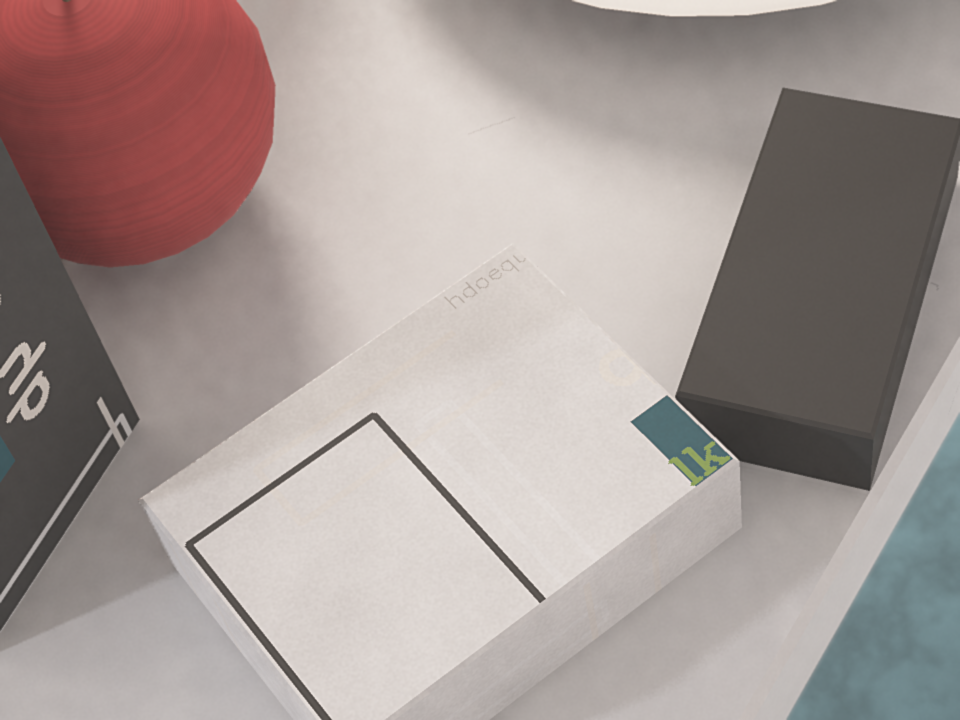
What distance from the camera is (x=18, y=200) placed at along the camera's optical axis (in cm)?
36.0

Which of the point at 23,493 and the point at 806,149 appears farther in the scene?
the point at 806,149

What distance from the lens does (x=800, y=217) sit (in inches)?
16.06

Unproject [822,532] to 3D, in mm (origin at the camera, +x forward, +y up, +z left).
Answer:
(390, -34, -67)

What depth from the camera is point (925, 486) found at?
119.8 centimetres

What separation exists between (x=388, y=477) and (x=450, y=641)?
0.04 m

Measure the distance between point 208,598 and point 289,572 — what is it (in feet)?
0.07

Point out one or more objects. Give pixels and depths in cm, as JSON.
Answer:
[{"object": "box", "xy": [823, 286], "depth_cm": 39.8}]

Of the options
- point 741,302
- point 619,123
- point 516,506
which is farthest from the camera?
point 619,123

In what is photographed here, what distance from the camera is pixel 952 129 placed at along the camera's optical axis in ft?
1.36

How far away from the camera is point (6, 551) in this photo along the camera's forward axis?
39.2cm

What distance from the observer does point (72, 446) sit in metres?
0.40

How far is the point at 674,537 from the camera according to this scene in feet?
1.23

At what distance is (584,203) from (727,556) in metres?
0.09

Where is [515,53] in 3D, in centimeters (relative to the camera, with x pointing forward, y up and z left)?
(47.2, 7.2, -0.8)

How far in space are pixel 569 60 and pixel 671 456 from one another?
131 mm

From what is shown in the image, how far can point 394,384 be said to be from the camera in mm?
390

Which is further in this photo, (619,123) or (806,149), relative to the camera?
(619,123)
